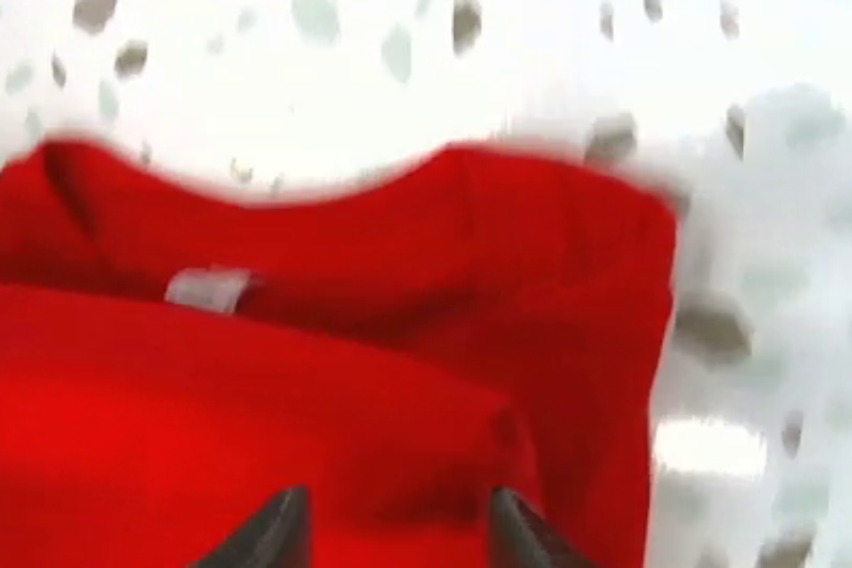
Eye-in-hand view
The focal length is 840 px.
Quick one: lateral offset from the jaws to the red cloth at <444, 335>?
Right: 1.3 centimetres.
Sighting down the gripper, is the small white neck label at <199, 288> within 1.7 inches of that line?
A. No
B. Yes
A
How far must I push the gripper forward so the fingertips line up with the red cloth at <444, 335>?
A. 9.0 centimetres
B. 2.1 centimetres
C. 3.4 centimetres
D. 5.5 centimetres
A
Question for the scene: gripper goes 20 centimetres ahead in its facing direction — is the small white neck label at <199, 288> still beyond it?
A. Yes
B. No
B
